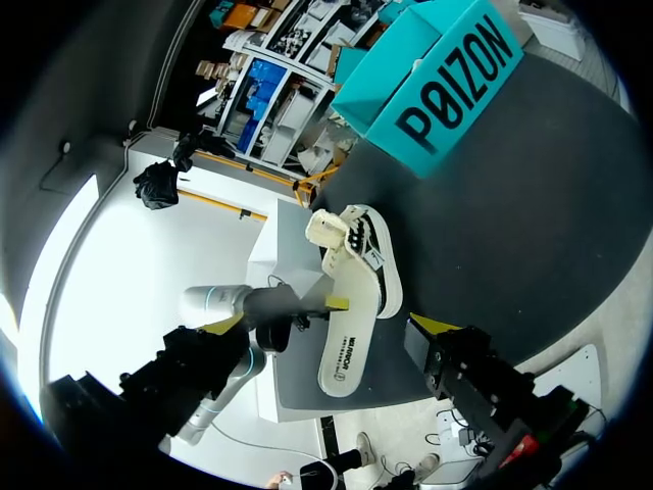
Find the depth of the insole located at (345, 360). I need it in millimeters. 280 millimetres
what is the distance from camera to the shoe located at (359, 245) minus the distance to the shoebox located at (440, 77)
I need it in millimeters. 151 millimetres
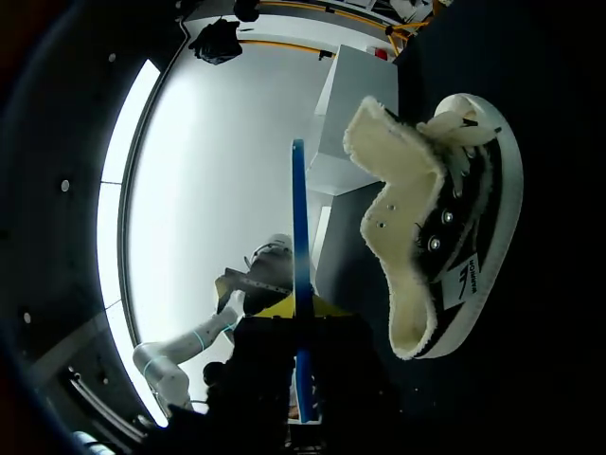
Find the depth of the spot at (232, 166). I need it in millimeters. 1490 millimetres
what is the distance from camera to the spot at (329, 201) minus the distance to the spot at (385, 322)
I need it in millimeters. 1345 millimetres
